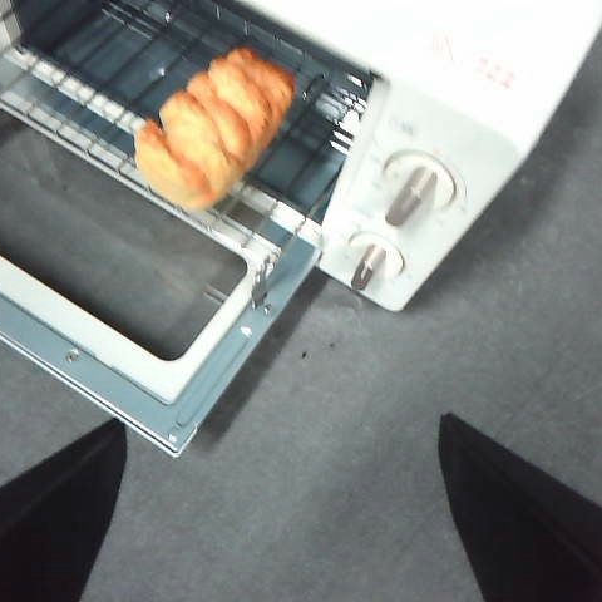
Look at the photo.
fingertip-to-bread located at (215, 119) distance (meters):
0.24
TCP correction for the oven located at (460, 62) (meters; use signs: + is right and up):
0.07, 0.08
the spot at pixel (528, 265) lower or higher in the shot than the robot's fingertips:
higher
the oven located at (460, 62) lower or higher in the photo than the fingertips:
higher
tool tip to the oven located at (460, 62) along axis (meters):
0.15
